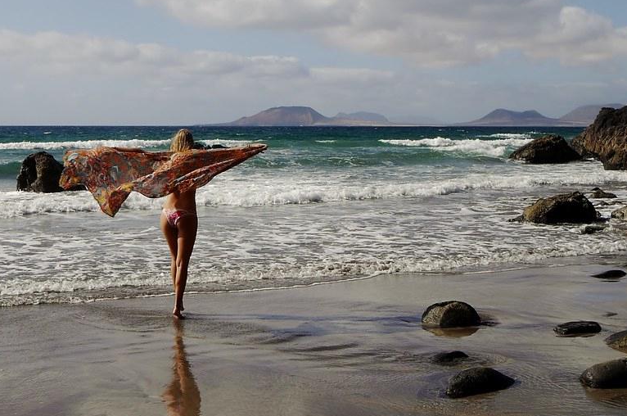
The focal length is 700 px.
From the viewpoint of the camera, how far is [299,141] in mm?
56032

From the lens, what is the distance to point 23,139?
59.7 m

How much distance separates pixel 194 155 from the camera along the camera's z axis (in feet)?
22.7

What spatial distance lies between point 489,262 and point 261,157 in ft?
89.0

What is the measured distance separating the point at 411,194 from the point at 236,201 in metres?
5.16

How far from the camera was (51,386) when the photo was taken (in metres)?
4.81

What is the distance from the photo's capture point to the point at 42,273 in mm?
8704

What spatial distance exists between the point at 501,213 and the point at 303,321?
9705 millimetres

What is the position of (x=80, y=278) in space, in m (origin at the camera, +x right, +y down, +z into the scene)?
(-2.86, 0.87, 8.44)

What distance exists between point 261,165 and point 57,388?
86.6 ft

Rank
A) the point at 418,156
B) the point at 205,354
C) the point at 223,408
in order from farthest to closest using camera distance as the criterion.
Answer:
the point at 418,156 > the point at 205,354 > the point at 223,408

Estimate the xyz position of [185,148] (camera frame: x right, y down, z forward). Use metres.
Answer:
(-1.31, -0.61, 7.05)

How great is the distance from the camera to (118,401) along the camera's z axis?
454 cm

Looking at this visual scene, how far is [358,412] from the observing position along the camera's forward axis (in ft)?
14.6

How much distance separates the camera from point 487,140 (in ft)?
213

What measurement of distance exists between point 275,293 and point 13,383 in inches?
141

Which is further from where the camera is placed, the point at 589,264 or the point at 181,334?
the point at 589,264

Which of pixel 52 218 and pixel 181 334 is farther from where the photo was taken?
pixel 52 218

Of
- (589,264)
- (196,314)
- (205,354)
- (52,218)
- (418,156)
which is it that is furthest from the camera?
(418,156)

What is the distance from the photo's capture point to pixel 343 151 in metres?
41.6

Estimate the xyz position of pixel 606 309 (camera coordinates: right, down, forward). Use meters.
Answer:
(2.94, 1.02, 7.24)

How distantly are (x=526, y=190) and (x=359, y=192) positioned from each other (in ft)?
18.2

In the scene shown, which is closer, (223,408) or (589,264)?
(223,408)
